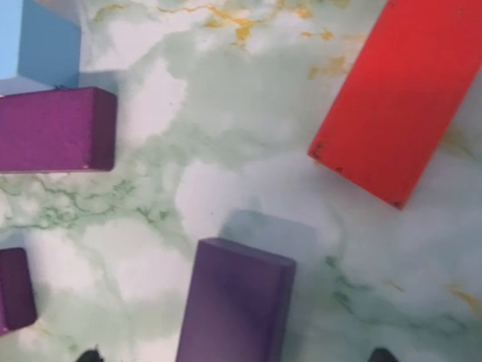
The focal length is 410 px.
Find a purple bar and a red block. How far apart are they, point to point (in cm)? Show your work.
Purple bar: pixel (226, 338), depth ≈ 12.0 cm
Red block: pixel (414, 82), depth ≈ 11.3 cm
Offset across the image ≈ 8.5 cm
Depth offset = 12.0 − 11.3 = 0.7 cm
Straight-line distance = √(offset across the image² + depth offset²) = √(8.5² + 0.7²) = 8.5 cm
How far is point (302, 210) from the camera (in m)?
0.134
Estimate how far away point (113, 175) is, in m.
0.162
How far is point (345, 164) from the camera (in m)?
0.117
